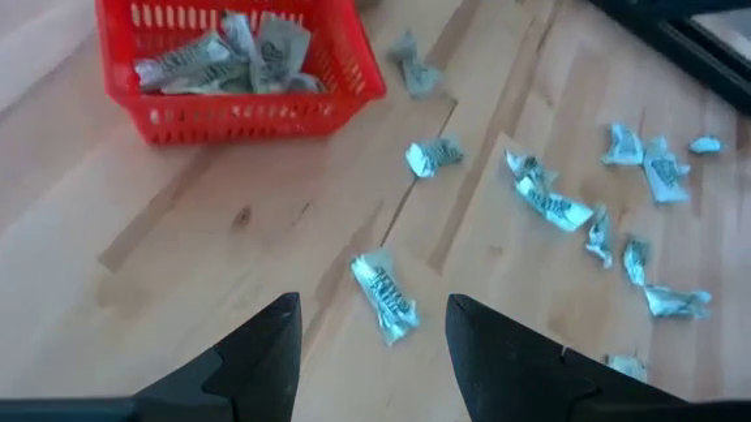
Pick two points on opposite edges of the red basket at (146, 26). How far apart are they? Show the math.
Actual size ≈ 15.0 cm
Opposite edges: (104, 72), (380, 72)
Apparent size = 380 - 104 = 276 px
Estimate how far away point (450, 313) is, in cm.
10.4
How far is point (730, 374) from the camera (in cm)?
33.6
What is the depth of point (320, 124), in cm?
27.4
